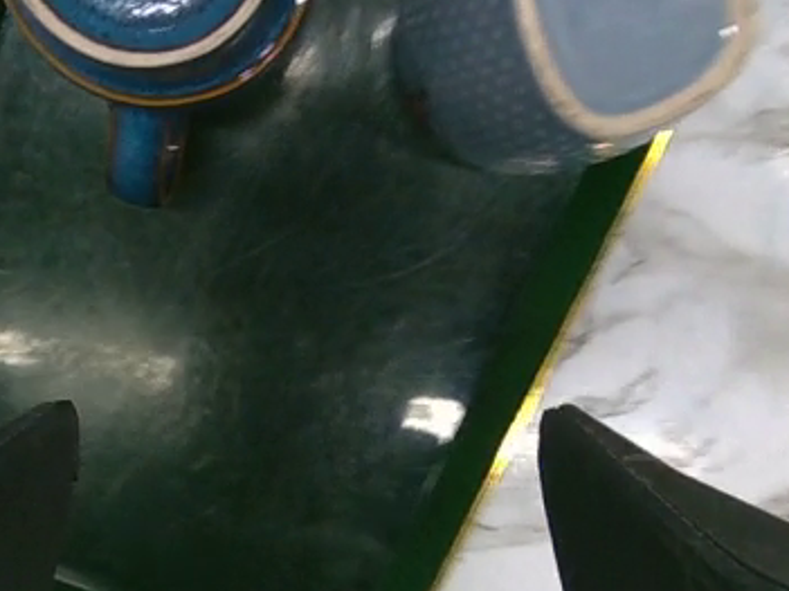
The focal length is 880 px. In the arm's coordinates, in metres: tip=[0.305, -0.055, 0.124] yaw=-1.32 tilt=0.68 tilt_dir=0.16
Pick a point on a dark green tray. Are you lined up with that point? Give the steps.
Dark green tray: at (248, 441)
Spot straight below the gripper: (292, 305)
Gap right in the picture ≈ -0.014 m
Gap up in the picture ≈ -0.042 m
Picture right, in the arm's axes = (cos(yaw), sin(yaw)) = (cos(-1.32), sin(-1.32)) = (0.248, -0.969)
Picture up, in the arm's axes = (-sin(yaw), cos(yaw)) = (0.969, 0.248)
Move = gap right * picture right + gap up * picture up = -0.014 * (0.248, -0.969) + (-0.042) * (0.969, 0.248) = (-0.044, 0.003) m
Goal = tip + move = (0.305, -0.055) + (-0.044, 0.003) = (0.261, -0.052) m
Distance to move = sqrt((-0.044)^2 + 0.003^2) = 0.044 m
Lined up (within 0.02 m)? 0.044 >= 0.02, so no
